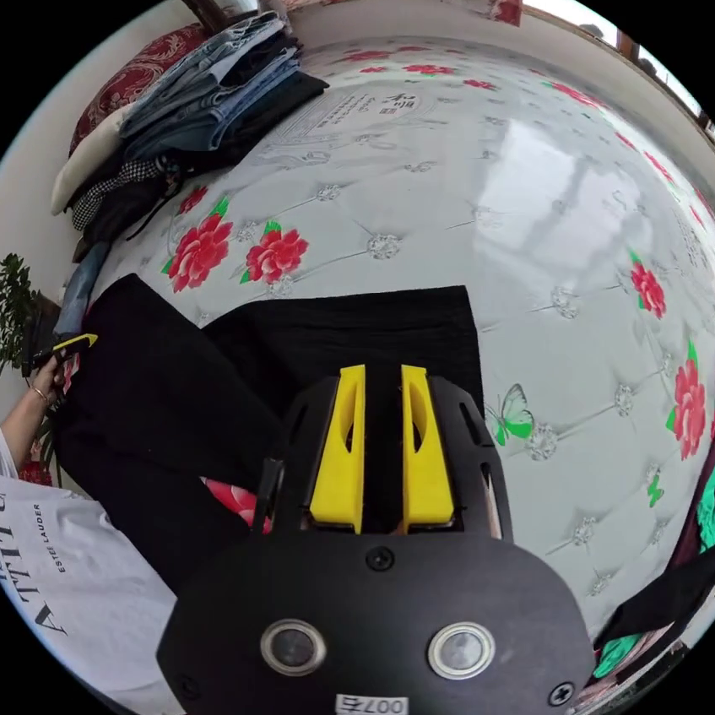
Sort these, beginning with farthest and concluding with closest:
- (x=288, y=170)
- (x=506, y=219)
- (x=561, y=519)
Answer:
(x=288, y=170) > (x=506, y=219) > (x=561, y=519)

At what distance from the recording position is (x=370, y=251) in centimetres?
29.2

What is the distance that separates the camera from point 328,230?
0.314m

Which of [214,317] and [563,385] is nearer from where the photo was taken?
[563,385]

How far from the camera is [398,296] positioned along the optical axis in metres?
0.270

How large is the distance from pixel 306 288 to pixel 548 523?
16.61 inches

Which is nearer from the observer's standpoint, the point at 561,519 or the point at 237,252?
the point at 561,519

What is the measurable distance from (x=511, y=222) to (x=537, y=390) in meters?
0.232

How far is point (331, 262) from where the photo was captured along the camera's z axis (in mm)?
301

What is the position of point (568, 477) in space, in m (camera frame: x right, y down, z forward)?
(0.243, 0.134, 0.180)

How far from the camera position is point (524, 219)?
255 mm

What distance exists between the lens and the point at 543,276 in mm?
235

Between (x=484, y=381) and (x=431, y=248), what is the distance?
0.175 metres

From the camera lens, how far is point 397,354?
0.838ft

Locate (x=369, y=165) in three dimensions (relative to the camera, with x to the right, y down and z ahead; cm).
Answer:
(1.6, -33.3, 33.3)

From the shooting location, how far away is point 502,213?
0.264 meters

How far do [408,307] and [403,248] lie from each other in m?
0.084

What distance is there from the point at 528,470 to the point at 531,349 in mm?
136

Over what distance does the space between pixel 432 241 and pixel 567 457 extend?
313 millimetres

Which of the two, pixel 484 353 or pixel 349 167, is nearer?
pixel 484 353

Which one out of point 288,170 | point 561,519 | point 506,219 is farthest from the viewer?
point 288,170

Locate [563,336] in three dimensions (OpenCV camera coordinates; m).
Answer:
(0.245, -0.030, 0.216)

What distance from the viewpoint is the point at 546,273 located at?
235mm
